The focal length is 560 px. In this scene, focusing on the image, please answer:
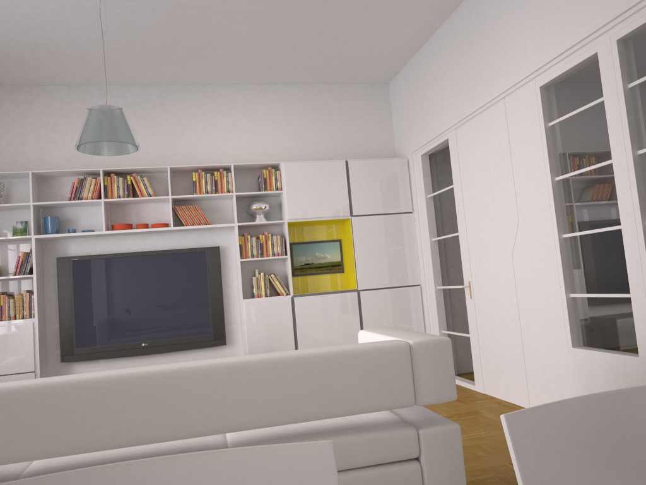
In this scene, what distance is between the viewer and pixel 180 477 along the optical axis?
26.0 inches

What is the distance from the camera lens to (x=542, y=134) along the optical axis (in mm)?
3992

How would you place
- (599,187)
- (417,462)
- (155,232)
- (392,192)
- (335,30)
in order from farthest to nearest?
(392,192)
(155,232)
(335,30)
(599,187)
(417,462)

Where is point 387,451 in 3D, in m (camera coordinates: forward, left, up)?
(2.21, -0.25, -0.87)

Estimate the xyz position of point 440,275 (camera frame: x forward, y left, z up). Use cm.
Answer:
(601, -126, -48)

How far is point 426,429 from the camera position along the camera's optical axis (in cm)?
226

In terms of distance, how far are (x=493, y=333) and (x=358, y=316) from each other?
5.59 feet

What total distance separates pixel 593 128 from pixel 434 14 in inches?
88.2

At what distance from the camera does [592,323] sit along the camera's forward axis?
3675 millimetres

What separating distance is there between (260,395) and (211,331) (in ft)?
13.2

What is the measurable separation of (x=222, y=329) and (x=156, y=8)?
3234 millimetres

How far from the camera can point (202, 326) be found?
5998 millimetres

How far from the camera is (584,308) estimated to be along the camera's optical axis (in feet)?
12.3

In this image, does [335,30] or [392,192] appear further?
[392,192]

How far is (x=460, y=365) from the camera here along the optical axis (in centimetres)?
618

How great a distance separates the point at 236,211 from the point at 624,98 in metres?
3.89

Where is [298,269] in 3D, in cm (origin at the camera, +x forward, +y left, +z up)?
(636, 28, -44)

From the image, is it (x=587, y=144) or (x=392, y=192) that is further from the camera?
(x=392, y=192)

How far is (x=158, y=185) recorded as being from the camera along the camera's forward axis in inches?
241

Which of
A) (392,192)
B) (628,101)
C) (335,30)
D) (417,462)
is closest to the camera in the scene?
(417,462)

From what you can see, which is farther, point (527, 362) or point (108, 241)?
point (108, 241)

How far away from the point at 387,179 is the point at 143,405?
474 cm

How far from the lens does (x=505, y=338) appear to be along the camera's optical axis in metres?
4.66
